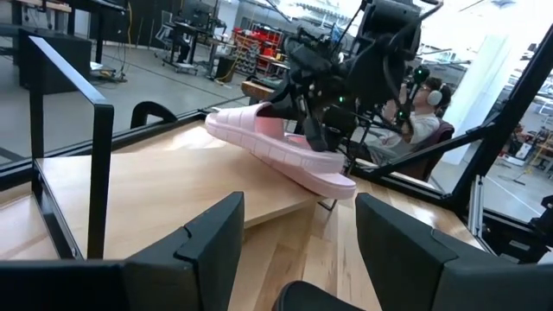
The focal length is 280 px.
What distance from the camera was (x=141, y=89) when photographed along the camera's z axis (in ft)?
11.390

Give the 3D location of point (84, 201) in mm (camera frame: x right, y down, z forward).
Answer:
(-200, 45, 286)

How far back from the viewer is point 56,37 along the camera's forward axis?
8.436 feet

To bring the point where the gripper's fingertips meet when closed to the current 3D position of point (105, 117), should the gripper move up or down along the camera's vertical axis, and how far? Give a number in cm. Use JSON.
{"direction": "up", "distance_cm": 4.4}

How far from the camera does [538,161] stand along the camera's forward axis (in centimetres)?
361.7

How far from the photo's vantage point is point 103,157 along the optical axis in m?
0.189

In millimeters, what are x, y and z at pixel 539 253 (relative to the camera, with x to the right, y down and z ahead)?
(654, 240, 694)

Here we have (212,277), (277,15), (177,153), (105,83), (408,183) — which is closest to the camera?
(212,277)

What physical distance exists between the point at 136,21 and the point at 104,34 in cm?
77.7

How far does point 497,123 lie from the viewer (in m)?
0.626

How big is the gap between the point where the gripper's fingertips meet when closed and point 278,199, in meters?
0.299

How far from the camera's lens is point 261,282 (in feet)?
1.034

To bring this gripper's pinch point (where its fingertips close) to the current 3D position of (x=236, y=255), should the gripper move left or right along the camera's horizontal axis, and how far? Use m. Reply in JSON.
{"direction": "left", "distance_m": 0.024}

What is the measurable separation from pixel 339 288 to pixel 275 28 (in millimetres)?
4450

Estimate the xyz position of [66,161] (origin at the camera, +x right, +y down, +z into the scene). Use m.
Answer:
(-0.262, 0.005, 0.341)

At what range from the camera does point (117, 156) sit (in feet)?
1.275

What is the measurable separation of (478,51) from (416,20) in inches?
162.13

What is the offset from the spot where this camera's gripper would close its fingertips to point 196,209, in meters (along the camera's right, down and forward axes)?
(-0.107, 0.042, 0.222)

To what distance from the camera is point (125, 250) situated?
247mm

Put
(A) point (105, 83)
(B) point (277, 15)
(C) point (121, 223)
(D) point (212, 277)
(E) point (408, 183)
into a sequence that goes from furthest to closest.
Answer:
(B) point (277, 15), (A) point (105, 83), (E) point (408, 183), (C) point (121, 223), (D) point (212, 277)

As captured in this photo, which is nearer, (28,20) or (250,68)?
(28,20)

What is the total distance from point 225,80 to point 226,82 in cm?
5.2

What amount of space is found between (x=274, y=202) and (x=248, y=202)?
3.9 cm

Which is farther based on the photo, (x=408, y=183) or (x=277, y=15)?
(x=277, y=15)

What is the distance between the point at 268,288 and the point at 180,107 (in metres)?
3.232

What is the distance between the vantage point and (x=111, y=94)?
301.6 centimetres

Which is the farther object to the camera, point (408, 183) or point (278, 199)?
point (408, 183)
